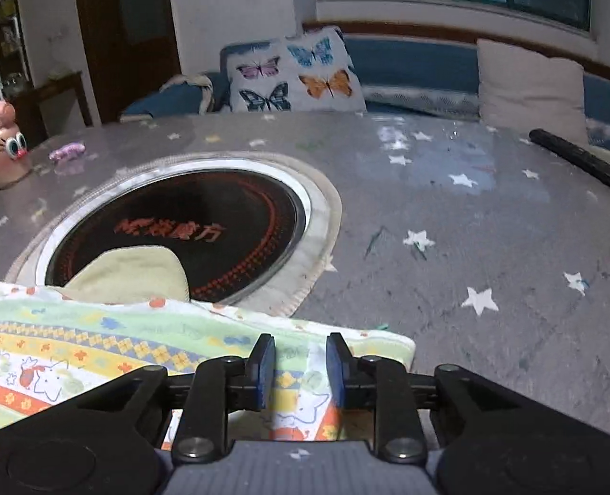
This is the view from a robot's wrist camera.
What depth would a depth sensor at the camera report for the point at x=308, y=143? It's about 41.3 centimetres away.
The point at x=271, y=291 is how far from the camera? 21.8 centimetres from the camera.
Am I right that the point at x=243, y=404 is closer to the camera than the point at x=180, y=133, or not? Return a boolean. true
